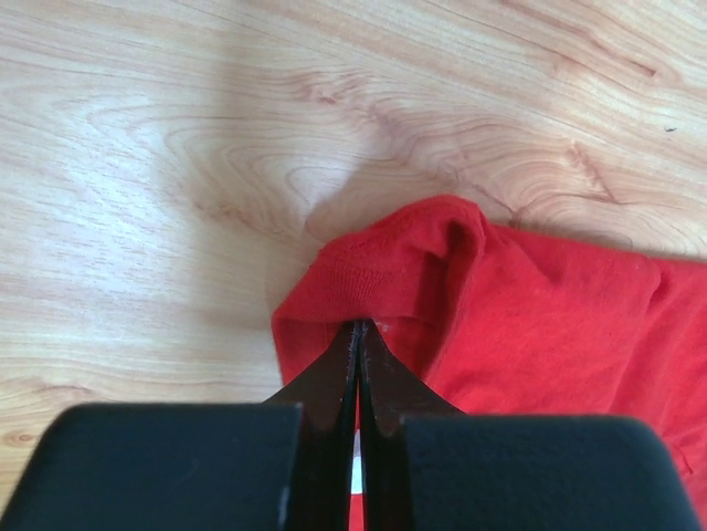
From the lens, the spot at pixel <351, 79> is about 4.6 in away.
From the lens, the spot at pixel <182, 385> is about 5.6 in away.
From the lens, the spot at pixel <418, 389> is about 3.4 in away.
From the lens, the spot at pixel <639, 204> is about 6.6 in away.
